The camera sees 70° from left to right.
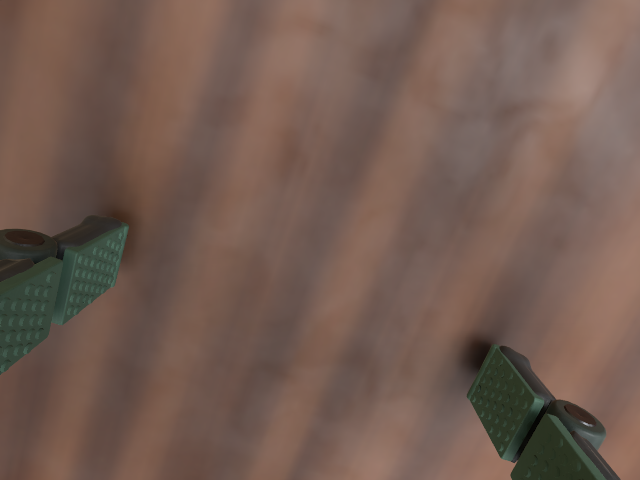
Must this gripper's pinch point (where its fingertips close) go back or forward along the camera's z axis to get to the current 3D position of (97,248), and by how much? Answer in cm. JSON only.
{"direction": "back", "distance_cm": 3.1}

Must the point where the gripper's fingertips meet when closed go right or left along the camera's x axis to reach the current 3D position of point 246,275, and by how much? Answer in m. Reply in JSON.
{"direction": "left", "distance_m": 0.024}

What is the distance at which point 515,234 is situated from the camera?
0.170m

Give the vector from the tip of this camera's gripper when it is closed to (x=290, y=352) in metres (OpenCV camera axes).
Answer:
(-0.007, 0.018, 0.016)

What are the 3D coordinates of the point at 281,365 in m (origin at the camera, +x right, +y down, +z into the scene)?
(-0.016, 0.051, 0.186)

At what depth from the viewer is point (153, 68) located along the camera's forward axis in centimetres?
15.5

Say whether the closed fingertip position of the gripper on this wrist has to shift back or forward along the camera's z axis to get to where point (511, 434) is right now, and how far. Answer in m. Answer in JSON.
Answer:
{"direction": "back", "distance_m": 0.024}

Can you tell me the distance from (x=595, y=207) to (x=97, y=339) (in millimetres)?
198

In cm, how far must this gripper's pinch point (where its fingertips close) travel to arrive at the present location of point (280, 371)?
3.4

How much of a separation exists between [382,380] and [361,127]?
102 millimetres

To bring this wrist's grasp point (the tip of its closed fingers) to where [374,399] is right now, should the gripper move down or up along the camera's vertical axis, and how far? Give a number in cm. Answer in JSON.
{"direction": "down", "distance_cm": 3.9}

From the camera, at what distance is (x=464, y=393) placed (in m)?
0.189

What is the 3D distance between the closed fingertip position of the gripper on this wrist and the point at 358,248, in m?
0.031

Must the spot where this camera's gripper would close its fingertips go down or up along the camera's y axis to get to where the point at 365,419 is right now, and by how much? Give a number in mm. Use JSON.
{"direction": "down", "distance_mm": 48}

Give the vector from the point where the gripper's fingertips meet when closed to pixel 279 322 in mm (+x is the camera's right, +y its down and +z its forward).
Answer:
(-11, 5, 13)

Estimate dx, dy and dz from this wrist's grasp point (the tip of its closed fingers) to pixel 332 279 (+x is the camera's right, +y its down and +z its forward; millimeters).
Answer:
(10, -12, 8)

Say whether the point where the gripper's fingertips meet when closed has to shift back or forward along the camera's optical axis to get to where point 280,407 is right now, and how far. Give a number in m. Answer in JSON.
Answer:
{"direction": "forward", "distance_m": 0.024}

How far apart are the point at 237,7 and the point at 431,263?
0.112m

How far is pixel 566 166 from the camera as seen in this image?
0.535 ft

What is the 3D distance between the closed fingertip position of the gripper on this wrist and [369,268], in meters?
0.029
